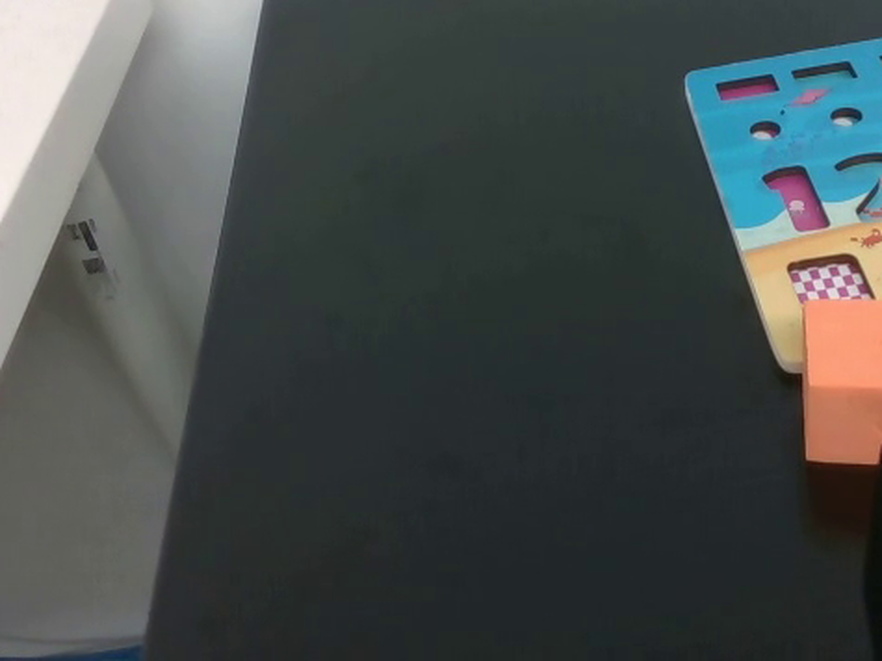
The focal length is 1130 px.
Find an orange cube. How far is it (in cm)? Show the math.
Pixel: (868, 364)
Endpoints: (869, 299), (869, 463)
Size in pixels = 463 - 299 = 164 px
True size: about 4.7 cm
Depth = focal length * true size / size in pixels = 1130 * 4.7 / 164 = 32.4 cm
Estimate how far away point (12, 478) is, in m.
0.70
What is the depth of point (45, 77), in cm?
52.6
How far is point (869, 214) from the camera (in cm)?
41.2
